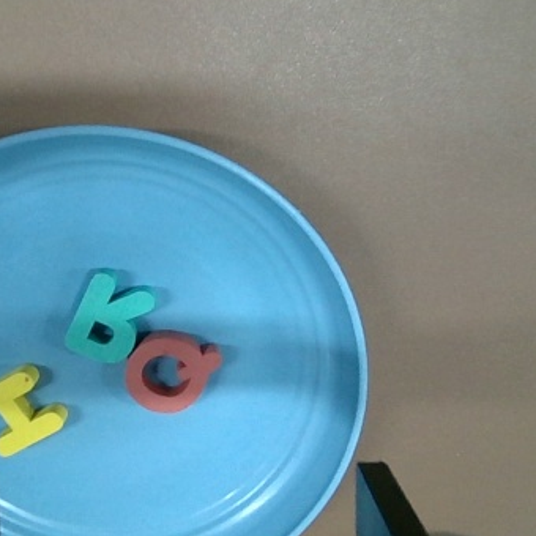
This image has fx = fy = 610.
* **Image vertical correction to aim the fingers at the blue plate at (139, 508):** down
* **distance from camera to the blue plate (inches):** 10
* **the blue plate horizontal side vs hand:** left
